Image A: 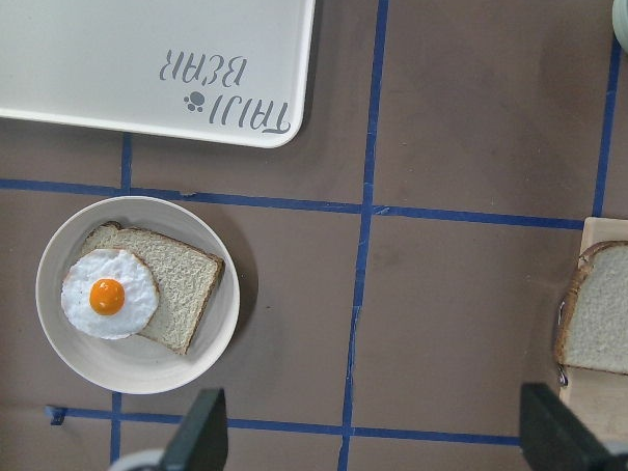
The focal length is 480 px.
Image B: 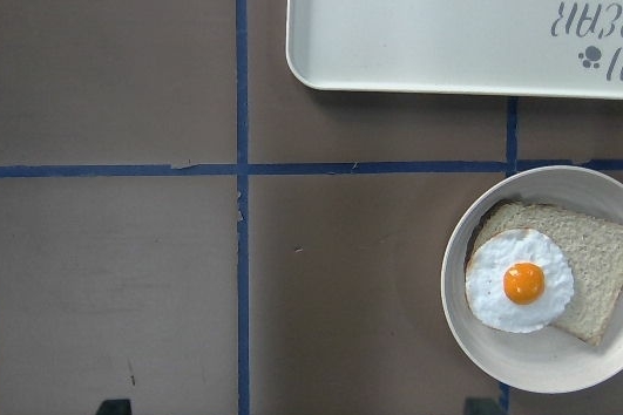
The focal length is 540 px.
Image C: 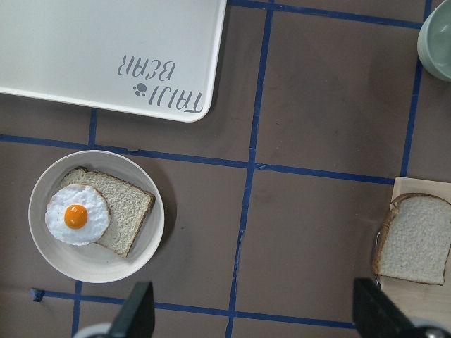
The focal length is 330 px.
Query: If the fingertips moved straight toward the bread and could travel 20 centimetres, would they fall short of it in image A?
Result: yes
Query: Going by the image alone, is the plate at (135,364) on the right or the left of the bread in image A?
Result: left
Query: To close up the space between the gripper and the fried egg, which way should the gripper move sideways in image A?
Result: left
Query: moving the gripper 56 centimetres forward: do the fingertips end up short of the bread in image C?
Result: no
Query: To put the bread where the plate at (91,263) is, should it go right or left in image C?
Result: left
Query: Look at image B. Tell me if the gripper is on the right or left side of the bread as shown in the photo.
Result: left
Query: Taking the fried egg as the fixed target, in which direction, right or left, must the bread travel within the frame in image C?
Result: left
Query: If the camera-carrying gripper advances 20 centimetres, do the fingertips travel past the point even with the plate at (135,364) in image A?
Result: no
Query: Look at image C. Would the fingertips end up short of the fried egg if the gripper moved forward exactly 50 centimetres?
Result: no
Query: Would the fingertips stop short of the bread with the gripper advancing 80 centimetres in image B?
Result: no
